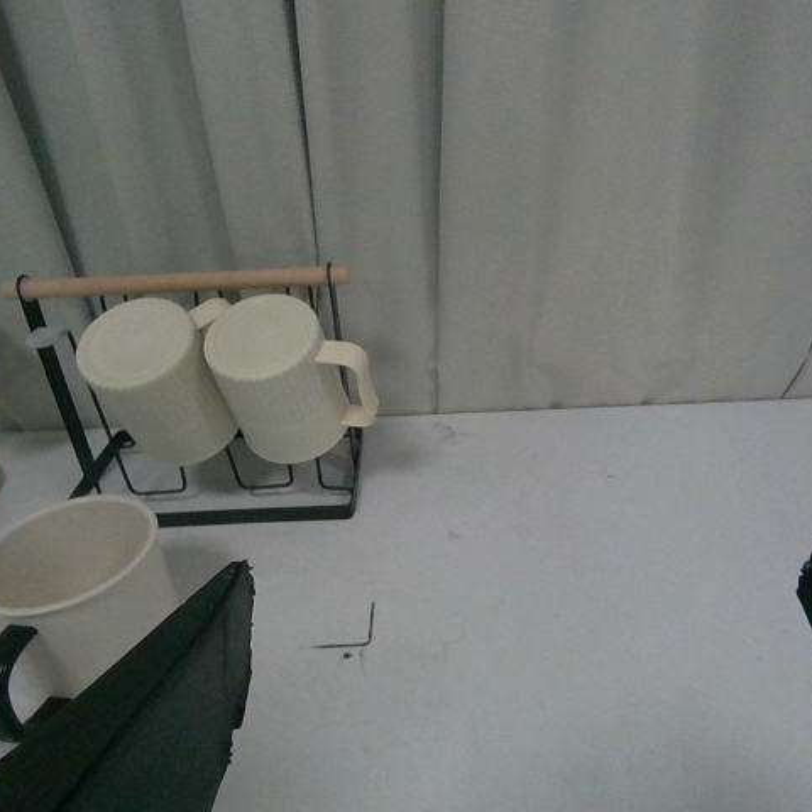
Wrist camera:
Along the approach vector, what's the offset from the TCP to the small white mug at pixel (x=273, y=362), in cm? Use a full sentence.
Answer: In the pointing direction, the distance still to close between the jaws and the small white mug at pixel (x=273, y=362) is 30.2 centimetres.
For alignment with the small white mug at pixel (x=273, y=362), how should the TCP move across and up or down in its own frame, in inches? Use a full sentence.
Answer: In the tool frame, pointing the fingers straight at the small white mug at pixel (x=273, y=362) calls for a shift of 4.6 inches left and 4.4 inches down.
